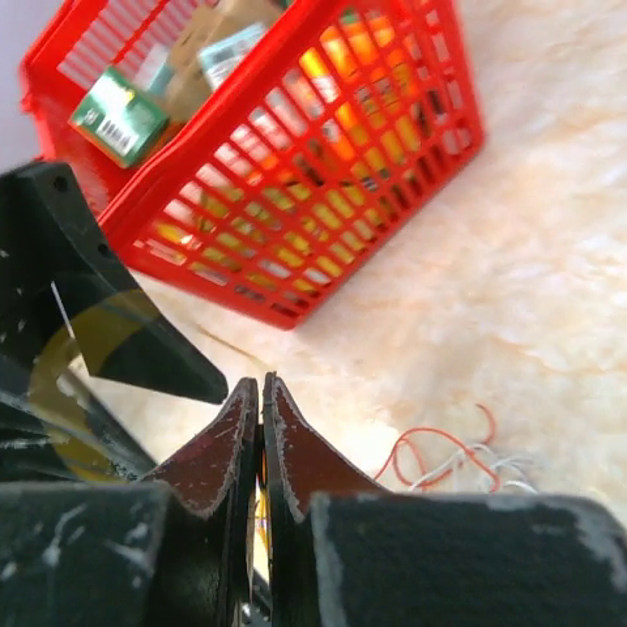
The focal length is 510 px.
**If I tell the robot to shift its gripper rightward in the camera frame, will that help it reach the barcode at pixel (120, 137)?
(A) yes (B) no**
B

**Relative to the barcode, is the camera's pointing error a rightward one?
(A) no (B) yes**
B

